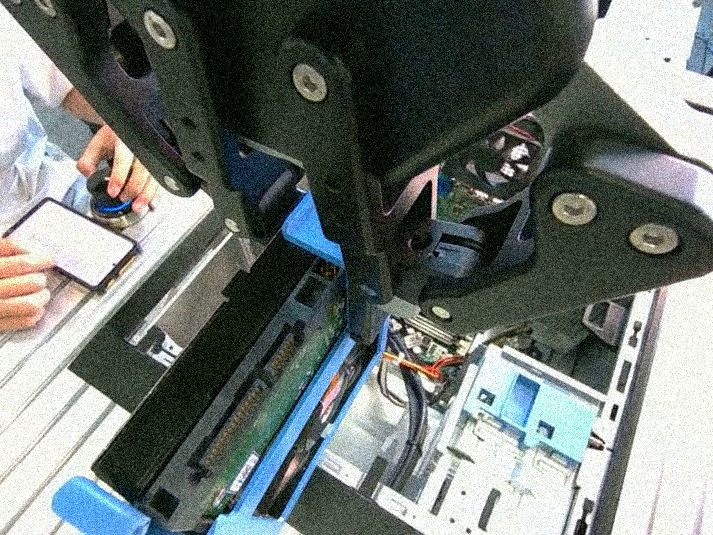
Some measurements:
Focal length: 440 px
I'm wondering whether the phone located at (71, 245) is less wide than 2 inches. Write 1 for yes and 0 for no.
0
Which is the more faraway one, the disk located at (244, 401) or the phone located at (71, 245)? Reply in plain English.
Of the disk located at (244, 401) and the phone located at (71, 245), the more distant from the viewpoint is the phone.
